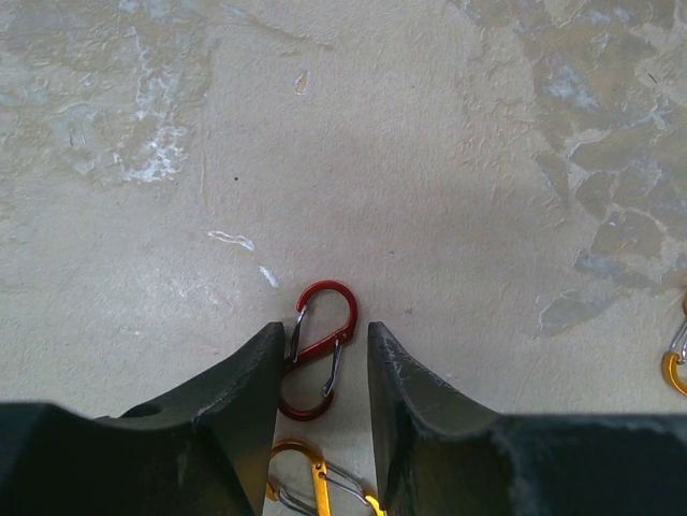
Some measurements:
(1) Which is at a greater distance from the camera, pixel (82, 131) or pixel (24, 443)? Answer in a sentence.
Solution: The farther one is pixel (82, 131).
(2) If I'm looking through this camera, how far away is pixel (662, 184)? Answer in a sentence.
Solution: I'd say 6.6 inches.
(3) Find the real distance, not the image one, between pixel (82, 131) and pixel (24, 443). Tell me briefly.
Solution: Close to 5.9 inches.
